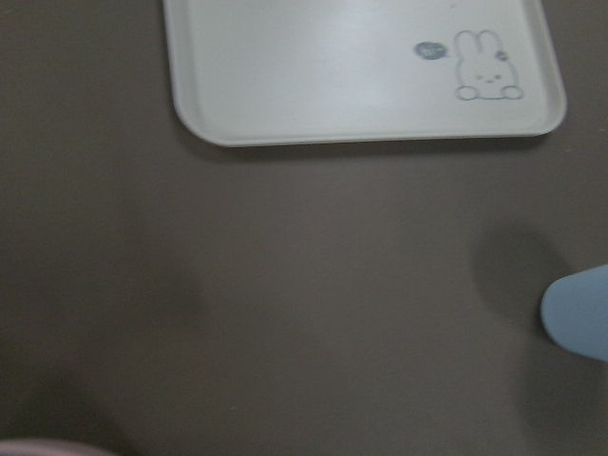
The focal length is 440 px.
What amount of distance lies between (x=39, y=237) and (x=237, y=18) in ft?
0.68

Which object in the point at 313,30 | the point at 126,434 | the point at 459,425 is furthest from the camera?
the point at 313,30

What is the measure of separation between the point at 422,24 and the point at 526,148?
132 millimetres

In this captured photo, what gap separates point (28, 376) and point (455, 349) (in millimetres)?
279

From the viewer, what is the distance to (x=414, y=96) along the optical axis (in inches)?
13.66

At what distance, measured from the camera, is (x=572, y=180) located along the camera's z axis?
1.182 ft

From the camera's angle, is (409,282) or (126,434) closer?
(126,434)

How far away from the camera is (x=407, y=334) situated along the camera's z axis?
0.31 m

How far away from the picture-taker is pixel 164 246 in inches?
11.53

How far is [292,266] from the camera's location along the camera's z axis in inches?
12.04

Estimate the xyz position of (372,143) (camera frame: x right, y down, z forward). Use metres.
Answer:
(0.052, -0.066, 0.334)

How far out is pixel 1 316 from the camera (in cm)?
26.8

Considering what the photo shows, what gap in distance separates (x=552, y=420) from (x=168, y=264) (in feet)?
0.96

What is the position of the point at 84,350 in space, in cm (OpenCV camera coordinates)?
(-13.7, 7.4, 27.4)

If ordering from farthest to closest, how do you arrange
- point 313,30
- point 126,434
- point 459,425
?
1. point 313,30
2. point 459,425
3. point 126,434

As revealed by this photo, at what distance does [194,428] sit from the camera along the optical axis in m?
0.28

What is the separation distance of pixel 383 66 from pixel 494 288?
0.624ft

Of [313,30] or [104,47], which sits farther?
[313,30]

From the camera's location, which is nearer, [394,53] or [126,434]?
[126,434]

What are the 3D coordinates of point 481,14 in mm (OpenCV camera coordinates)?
(150, -183, 374)

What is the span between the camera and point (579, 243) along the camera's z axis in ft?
1.15

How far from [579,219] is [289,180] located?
237 millimetres

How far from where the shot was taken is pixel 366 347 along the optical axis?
0.30 m
